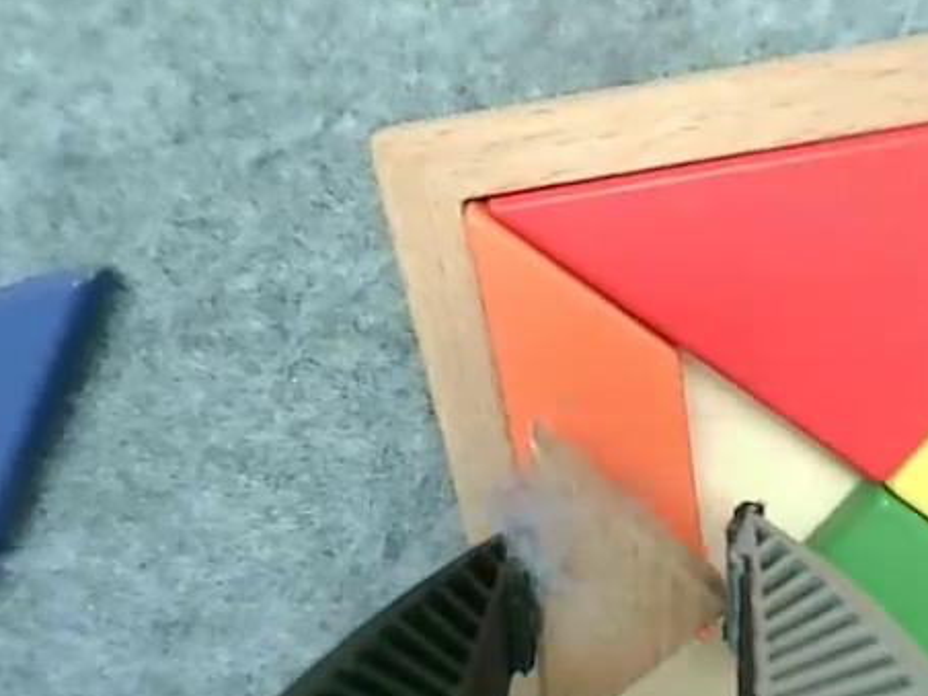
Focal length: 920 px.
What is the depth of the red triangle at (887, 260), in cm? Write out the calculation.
True size ~ 4.4 cm
Endpoints: (866, 136), (919, 444)
Size in pixels = sqrt((919 - 866)**2 + (444 - 136)**2) = 313 px
Distance from the camera = focal length * true size / size in pixels = 920 * 4.4 / 313 = 12.9 cm
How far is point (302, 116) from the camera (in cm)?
12.5
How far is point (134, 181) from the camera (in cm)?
13.0
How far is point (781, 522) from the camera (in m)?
0.141
